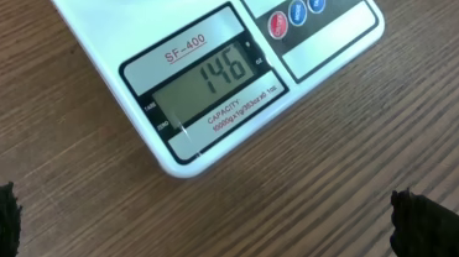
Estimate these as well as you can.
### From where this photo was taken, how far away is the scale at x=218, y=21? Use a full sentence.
The camera sees the scale at x=218, y=21 at a depth of 20.5 cm.

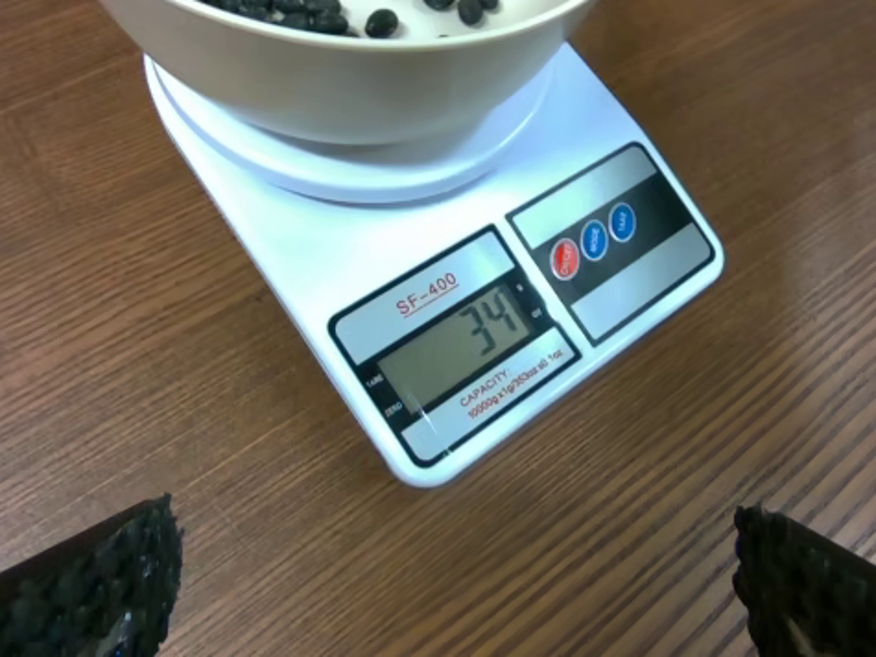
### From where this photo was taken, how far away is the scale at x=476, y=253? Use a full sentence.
The camera sees the scale at x=476, y=253 at a depth of 20.5 cm.

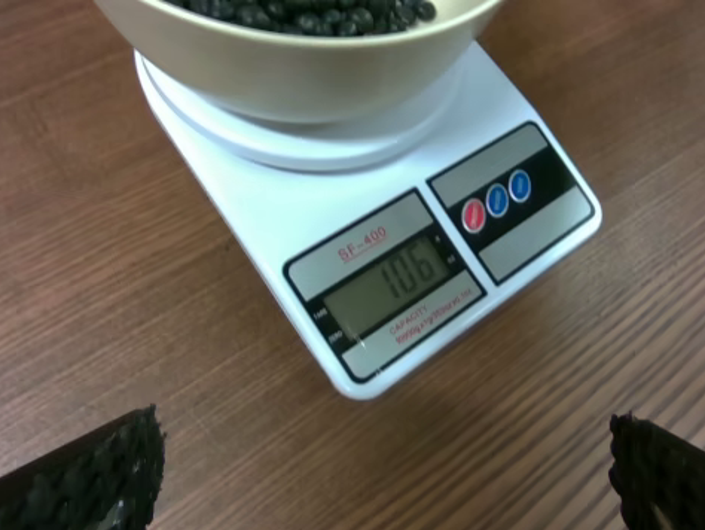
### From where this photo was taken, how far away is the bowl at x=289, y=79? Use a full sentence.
The camera sees the bowl at x=289, y=79 at a depth of 13.8 cm.

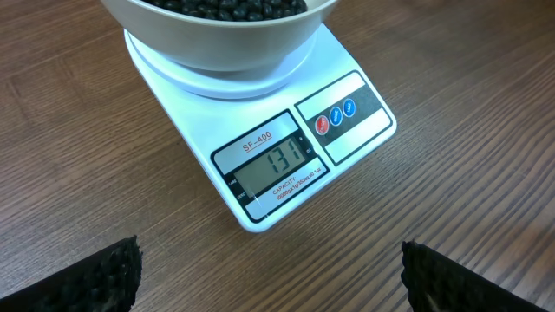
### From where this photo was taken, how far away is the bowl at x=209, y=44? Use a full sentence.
The camera sees the bowl at x=209, y=44 at a depth of 13.6 cm.

